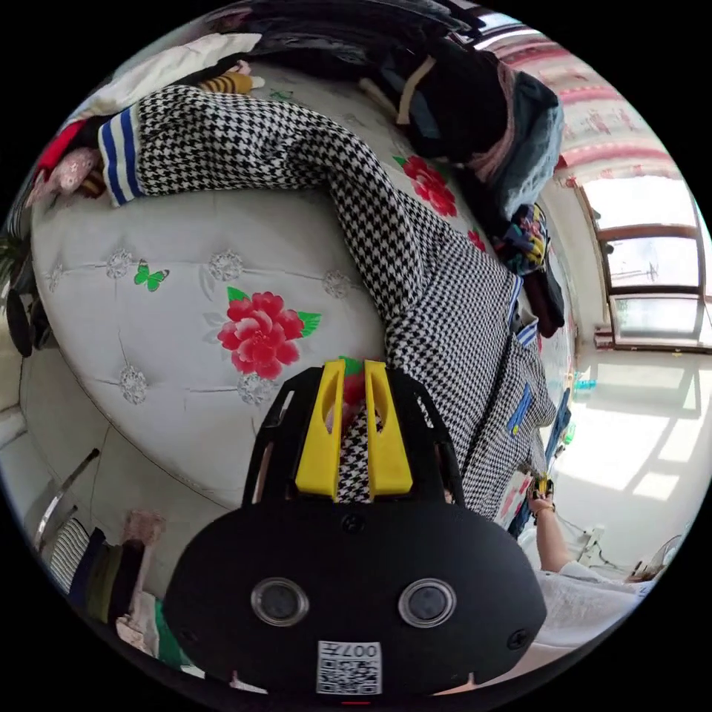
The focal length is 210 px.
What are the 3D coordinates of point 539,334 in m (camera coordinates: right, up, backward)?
(0.606, 0.090, -0.555)

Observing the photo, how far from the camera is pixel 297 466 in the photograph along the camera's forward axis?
0.066 m

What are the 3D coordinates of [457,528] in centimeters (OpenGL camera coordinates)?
(2.7, -4.7, -4.3)

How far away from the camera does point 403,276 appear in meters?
0.217

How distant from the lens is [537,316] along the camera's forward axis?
506 millimetres

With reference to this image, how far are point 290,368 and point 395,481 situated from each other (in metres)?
0.157

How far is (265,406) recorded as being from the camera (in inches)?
7.19

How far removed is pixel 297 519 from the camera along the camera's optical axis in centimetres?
4.6

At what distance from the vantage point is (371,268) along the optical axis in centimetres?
21.5

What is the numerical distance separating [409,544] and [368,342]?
0.205 metres

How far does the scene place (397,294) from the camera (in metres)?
0.223

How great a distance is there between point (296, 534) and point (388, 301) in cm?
22.3

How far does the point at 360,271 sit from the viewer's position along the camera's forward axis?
0.218 m

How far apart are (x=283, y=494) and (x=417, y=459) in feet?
0.155

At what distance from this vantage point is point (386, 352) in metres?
0.244

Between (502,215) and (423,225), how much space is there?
0.251 metres

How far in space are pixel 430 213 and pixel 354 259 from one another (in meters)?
0.161

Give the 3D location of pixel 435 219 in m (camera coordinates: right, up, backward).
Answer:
(0.112, 0.216, -0.263)
